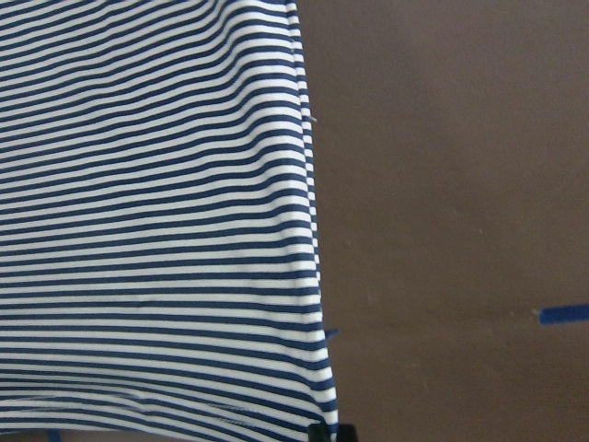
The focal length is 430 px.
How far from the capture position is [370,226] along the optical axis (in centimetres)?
25.3

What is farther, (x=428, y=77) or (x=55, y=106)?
(x=55, y=106)

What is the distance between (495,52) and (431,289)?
138 millimetres

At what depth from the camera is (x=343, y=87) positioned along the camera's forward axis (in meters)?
0.244

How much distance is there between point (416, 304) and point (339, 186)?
0.085 m

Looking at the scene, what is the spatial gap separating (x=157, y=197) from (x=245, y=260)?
65 millimetres

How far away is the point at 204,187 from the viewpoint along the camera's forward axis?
22.6 centimetres

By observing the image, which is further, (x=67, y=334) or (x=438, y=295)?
(x=438, y=295)

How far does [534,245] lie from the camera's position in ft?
0.800

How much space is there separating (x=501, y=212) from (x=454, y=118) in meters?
0.060

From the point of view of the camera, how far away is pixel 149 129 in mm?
241

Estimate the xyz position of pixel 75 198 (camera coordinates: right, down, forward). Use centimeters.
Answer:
(-12.7, -1.2, 24.6)

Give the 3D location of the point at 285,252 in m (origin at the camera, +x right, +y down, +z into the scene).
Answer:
(-0.005, 0.015, 0.197)

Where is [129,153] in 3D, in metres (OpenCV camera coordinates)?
(-0.095, -0.038, 0.242)

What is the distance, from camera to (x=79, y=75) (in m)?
0.258

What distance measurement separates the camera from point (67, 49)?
0.260m

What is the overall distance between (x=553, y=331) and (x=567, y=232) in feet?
0.192

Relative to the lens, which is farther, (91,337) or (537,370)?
(537,370)

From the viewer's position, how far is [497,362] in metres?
0.256

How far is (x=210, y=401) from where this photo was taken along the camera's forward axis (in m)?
0.204

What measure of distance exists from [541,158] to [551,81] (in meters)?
0.042
